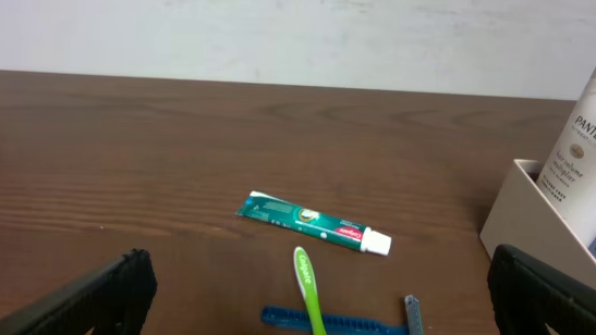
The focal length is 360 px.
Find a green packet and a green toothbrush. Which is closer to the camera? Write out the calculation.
Green packet: pixel (265, 209), depth ~ 33.4 cm
Green toothbrush: pixel (302, 260), depth ~ 28.0 cm
Comparison: 28.0 < 33.4
Closer to the camera: green toothbrush
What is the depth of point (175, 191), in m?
0.362
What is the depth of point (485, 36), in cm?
58.1
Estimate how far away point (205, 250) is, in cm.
30.2
